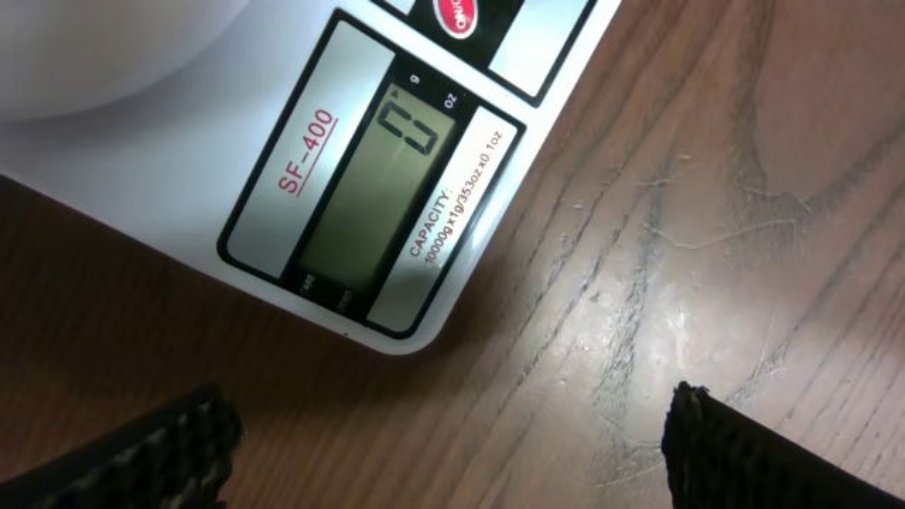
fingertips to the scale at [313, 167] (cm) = 6.9
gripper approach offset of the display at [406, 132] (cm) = 5.0
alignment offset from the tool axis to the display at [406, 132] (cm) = left by 1.2; up by 4.8
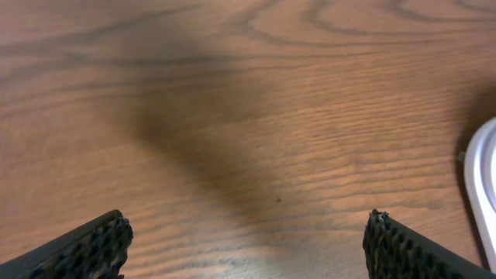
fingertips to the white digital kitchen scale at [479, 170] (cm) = 29.7
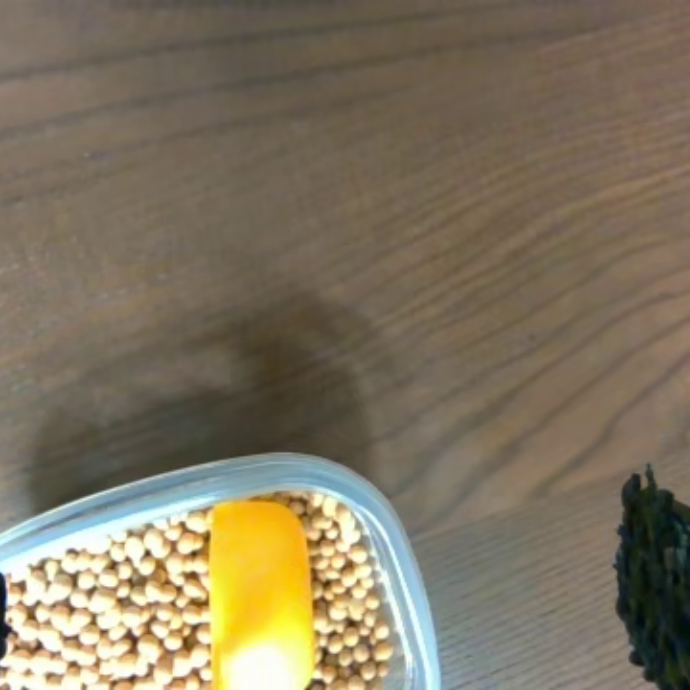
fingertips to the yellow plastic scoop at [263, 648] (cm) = 10.3
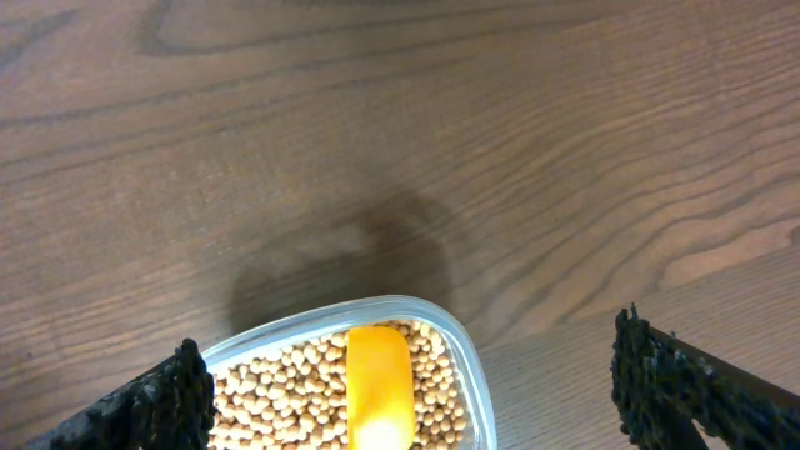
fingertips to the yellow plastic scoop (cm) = 10.6
